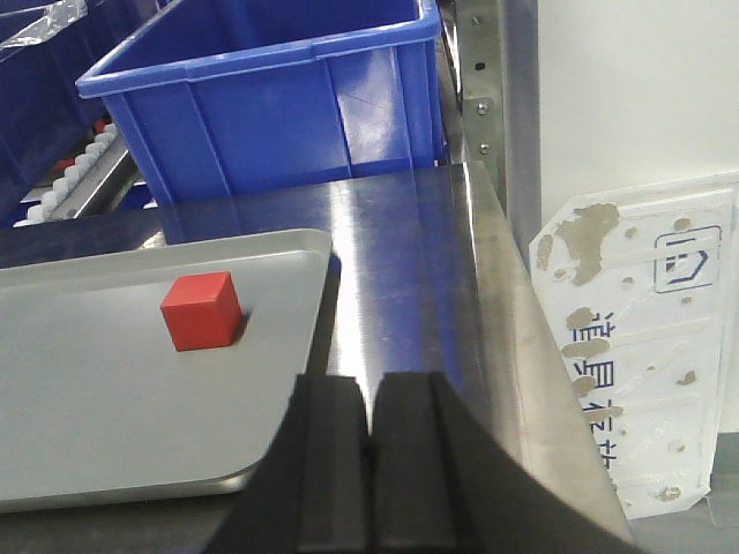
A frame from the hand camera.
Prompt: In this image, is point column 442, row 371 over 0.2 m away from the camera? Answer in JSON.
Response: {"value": true}

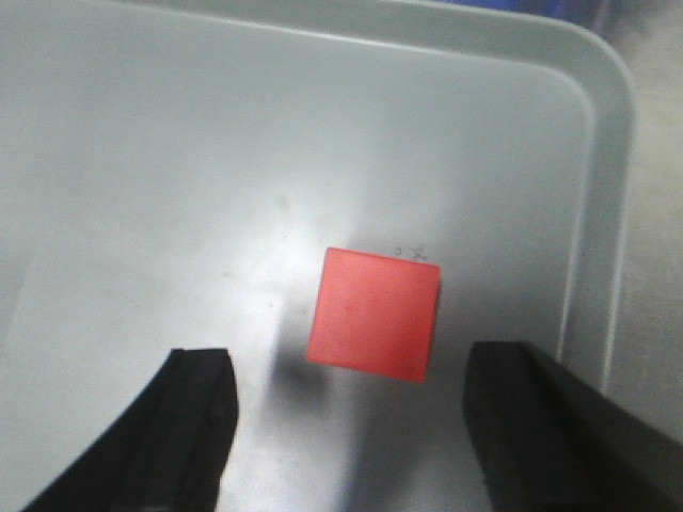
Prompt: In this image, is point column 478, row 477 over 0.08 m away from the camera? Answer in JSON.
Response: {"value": true}

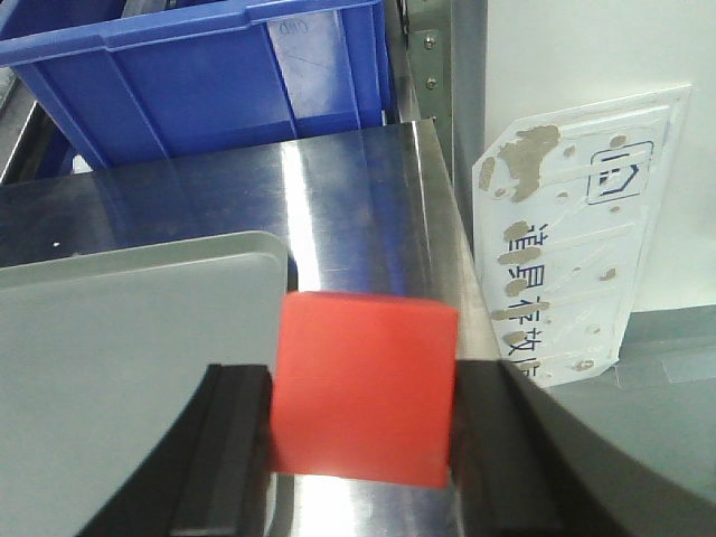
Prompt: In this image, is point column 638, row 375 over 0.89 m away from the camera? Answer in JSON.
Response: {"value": true}

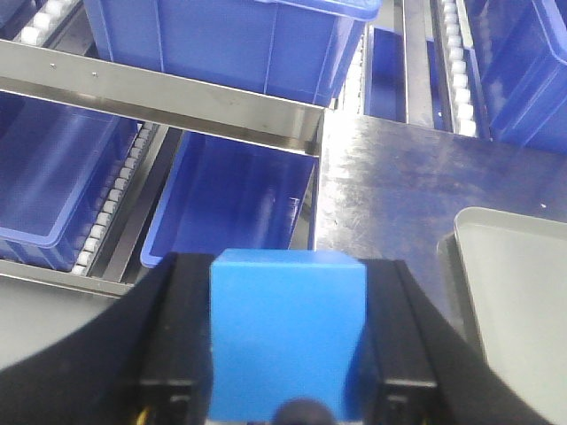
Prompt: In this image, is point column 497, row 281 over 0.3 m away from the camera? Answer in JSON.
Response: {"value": true}

